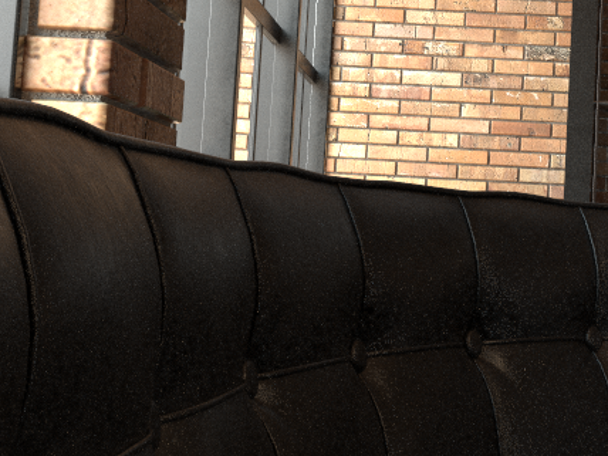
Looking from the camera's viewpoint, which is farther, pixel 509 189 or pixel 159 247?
pixel 509 189

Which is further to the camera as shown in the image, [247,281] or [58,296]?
[247,281]

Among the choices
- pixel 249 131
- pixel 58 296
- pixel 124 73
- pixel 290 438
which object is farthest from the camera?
pixel 249 131

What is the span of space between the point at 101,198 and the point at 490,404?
63 centimetres

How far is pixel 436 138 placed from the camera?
5862 mm

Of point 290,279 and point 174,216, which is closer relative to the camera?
point 174,216

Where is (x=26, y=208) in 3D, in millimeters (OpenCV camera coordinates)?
(-91, -7, 427)

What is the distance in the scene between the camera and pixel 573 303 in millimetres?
1170

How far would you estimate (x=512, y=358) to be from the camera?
1.10m

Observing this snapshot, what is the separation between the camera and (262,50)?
4.39m

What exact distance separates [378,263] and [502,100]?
4.99 meters

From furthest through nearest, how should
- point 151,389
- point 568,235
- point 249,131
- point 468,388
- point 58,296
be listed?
1. point 249,131
2. point 568,235
3. point 468,388
4. point 151,389
5. point 58,296

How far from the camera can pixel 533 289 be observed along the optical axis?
113 centimetres

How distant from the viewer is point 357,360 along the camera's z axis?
3.05ft

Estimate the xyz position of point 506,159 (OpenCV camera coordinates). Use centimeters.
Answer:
(94, -32, 582)

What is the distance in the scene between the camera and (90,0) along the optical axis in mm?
1780

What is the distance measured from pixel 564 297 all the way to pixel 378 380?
0.29 m

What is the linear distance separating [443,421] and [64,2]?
1023mm

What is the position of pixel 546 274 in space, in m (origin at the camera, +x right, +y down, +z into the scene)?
(0.22, 0.04, 1.14)

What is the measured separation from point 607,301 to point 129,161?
0.73 m

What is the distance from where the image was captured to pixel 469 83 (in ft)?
19.2

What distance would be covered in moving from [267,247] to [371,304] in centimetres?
18

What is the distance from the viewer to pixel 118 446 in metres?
0.49
